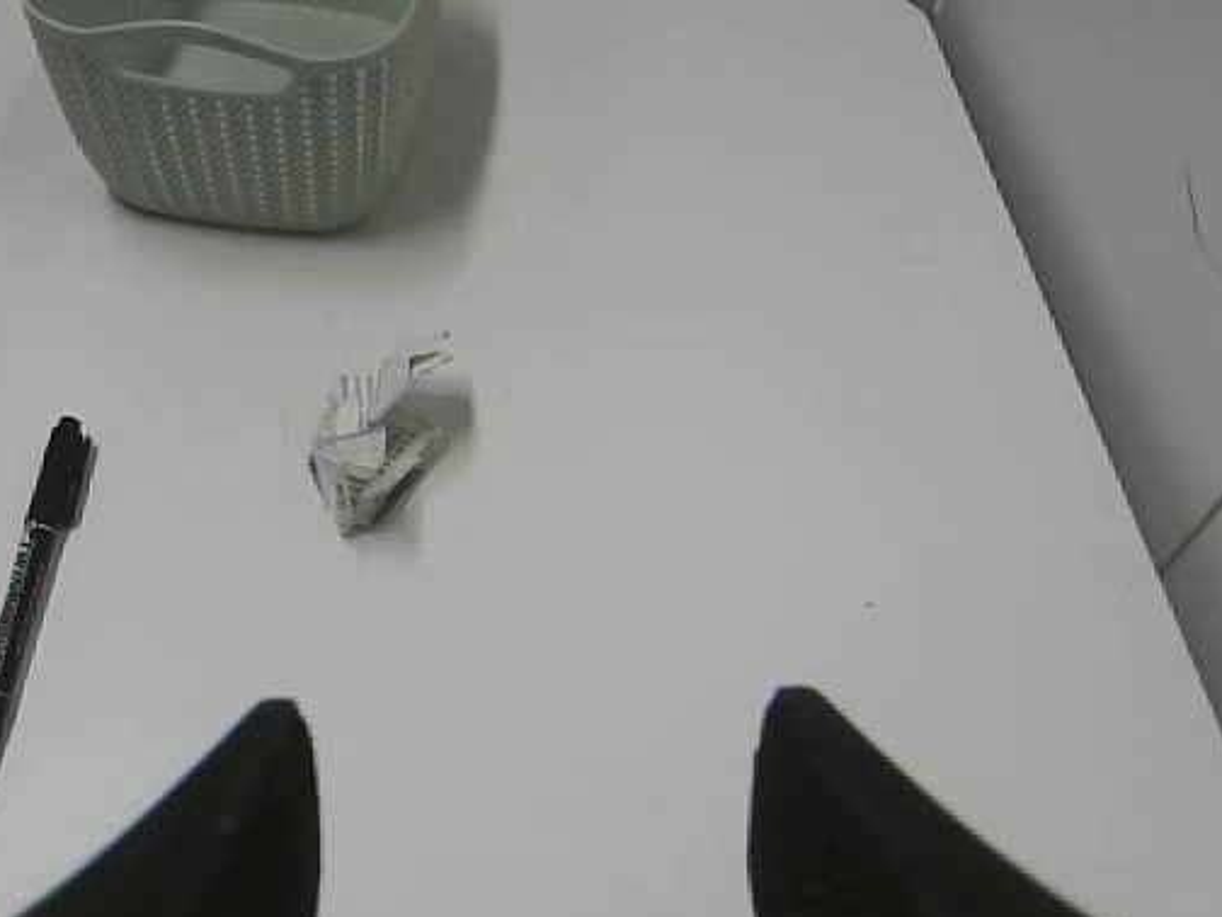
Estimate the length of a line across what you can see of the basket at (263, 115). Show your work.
Real span ≈ 13.4 cm
Opposite edges: (66, 116), (418, 116)
Span in pixels = 418 − 66 = 352 px
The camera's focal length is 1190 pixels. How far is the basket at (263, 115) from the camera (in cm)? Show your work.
Distance = focal length × real span / span in pixels = 1190 × 13.4 / 352 = 45.3 cm
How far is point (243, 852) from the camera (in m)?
0.091
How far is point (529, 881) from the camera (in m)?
0.345
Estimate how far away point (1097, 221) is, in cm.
51.7
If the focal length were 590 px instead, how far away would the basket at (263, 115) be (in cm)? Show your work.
Distance = focal length × real span / span in pixels = 590 × 13.4 / 352 = 22.5 cm
